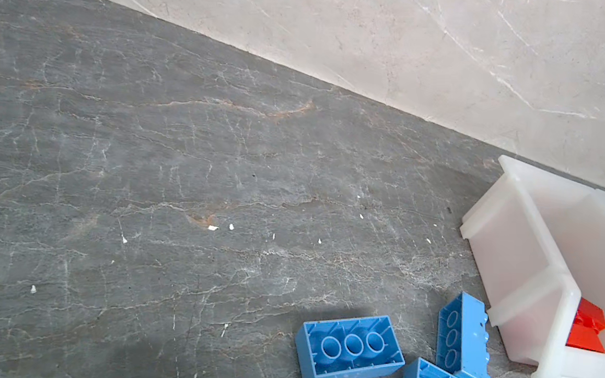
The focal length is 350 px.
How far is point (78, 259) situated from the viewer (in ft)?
0.72

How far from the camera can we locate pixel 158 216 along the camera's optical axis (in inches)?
10.11

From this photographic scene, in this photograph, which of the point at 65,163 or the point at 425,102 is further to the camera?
the point at 425,102

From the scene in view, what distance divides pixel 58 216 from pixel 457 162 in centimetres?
42.9

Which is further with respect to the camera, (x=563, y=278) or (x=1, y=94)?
(x=1, y=94)

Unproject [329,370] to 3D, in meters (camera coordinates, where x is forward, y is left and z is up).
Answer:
(0.209, -0.017, -0.105)

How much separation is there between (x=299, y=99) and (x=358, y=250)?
0.20 m

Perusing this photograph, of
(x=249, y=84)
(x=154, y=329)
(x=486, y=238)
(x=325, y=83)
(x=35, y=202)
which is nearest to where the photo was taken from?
(x=154, y=329)

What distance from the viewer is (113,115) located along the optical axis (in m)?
0.31

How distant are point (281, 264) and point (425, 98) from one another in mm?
376

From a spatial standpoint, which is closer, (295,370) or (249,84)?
(295,370)

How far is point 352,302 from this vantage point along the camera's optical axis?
0.26 meters

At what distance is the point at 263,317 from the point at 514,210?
23.3 cm

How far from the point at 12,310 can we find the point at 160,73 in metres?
0.25

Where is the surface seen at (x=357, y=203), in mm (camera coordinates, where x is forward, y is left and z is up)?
(338, -54, -14)

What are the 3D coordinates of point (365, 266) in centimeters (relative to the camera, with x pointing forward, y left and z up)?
(28.9, -5.4, -6.1)

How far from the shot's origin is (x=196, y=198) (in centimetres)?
28.0

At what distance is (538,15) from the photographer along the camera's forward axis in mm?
455

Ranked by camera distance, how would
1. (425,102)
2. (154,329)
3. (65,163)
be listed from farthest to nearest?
1. (425,102)
2. (65,163)
3. (154,329)

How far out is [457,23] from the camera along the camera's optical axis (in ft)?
1.52

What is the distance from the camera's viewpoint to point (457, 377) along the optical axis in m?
0.22

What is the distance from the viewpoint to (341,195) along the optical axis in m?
0.34

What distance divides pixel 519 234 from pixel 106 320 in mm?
312
